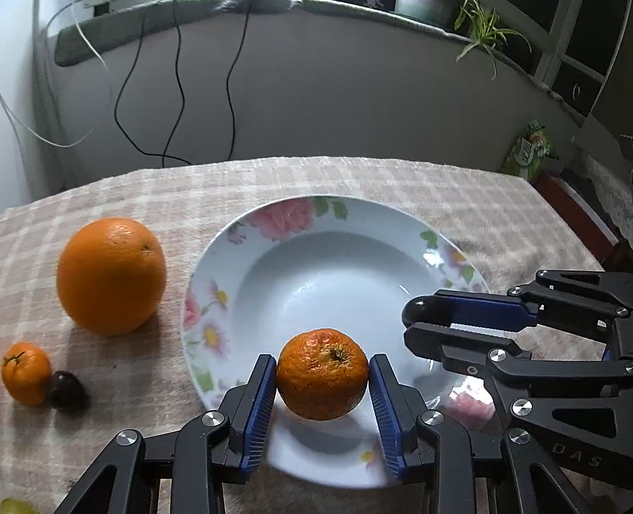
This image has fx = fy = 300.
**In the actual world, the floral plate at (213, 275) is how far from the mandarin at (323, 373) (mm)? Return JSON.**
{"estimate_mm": 82}

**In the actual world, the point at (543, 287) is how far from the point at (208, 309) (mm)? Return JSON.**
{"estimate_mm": 174}

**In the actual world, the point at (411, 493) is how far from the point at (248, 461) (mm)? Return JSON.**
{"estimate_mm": 98}

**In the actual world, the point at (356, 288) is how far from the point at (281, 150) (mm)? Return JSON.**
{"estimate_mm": 474}

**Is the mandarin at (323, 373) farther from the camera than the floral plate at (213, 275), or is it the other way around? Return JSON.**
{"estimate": "floral plate"}

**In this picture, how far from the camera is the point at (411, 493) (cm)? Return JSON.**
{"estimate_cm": 10.5}

